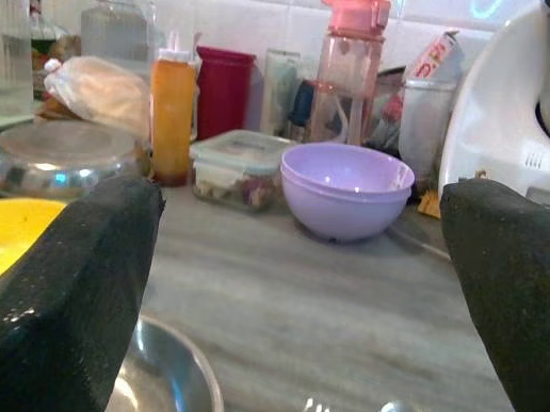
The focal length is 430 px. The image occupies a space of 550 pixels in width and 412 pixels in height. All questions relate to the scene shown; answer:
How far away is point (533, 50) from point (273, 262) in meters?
0.366

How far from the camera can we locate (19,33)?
0.666 m

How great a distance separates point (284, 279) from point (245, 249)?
5.8cm

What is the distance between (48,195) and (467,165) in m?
0.412

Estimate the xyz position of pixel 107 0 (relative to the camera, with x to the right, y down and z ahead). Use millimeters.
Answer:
(-306, -375, 769)

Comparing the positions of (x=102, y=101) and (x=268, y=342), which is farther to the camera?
(x=102, y=101)

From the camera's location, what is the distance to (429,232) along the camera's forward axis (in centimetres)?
50.0

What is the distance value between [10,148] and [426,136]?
1.649 ft

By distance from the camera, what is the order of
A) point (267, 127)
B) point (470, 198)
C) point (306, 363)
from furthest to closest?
point (267, 127), point (306, 363), point (470, 198)

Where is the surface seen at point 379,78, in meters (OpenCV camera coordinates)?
(0.146, -0.178, 0.591)

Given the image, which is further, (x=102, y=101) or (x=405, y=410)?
(x=102, y=101)

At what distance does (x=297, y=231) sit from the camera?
46.4 cm

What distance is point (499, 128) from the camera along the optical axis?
441mm

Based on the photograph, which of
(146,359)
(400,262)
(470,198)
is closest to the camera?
(470,198)

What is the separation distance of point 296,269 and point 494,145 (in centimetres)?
23.9

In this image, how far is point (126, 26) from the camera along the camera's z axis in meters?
0.795

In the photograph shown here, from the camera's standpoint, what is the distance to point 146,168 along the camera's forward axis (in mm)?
496

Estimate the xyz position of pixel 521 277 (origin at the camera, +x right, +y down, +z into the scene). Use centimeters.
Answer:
(4.0, 1.2, 7.1)

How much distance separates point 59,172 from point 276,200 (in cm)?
23.5

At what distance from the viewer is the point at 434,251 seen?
0.456 meters

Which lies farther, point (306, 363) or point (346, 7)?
point (346, 7)

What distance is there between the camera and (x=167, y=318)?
0.994 feet

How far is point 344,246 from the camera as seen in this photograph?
0.447 m
